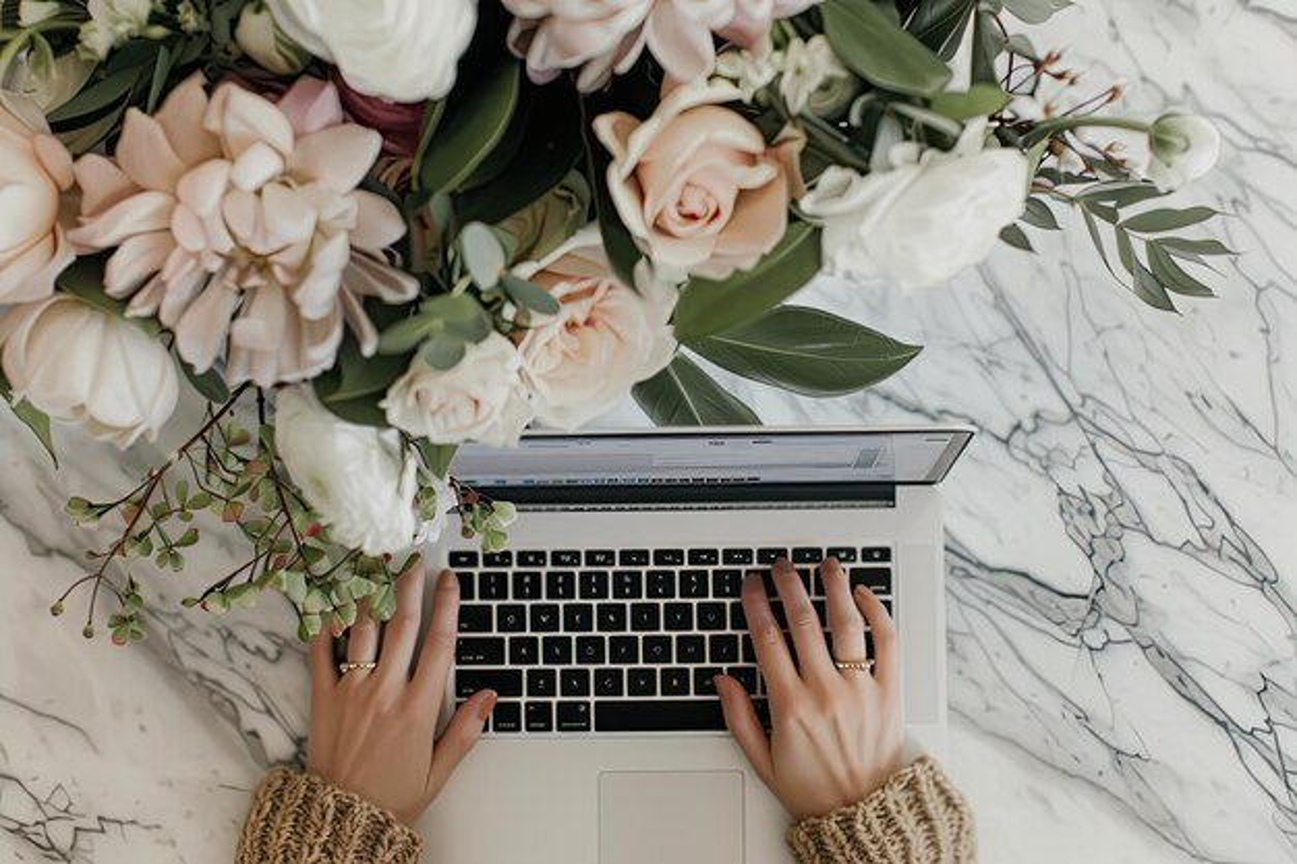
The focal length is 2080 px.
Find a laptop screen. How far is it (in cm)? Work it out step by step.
Pixel: (713, 456)
Endpoints: (452, 465), (962, 448)
Apparent size = √((962 - 452)² + (465 - 448)²) = 510 px
Physical size ≈ 29.5 cm
Depth = focal length × physical size / apparent size = 2080 × 29.5 / 510 = 120.3 cm
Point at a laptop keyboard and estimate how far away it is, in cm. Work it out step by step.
Pixel: (624, 632)
Endpoints: (458, 657), (894, 595)
Apparent size = √((894 - 458)² + (657 - 595)²) = 440 px
Physical size ≈ 27.0 cm
Depth = focal length × physical size / apparent size = 2080 × 27.0 / 440 = 127.6 cm
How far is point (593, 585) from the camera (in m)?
1.278
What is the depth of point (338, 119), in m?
0.876
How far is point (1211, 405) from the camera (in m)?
1.328
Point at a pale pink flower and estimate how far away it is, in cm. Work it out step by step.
Pixel: (245, 226)
Endpoints: (88, 156), (402, 301)
Apparent size = √((402 - 88)² + (301 - 156)²) = 346 px
Physical size ≈ 14.4 cm
Depth = focal length × physical size / apparent size = 2080 × 14.4 / 346 = 86.6 cm
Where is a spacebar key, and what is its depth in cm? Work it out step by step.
Pixel: (659, 715)
Endpoints: (595, 715), (724, 715)
Apparent size = 724 - 595 = 129 px
Physical size ≈ 7.9 cm
Depth = focal length × physical size / apparent size = 2080 × 7.9 / 129 = 127.4 cm
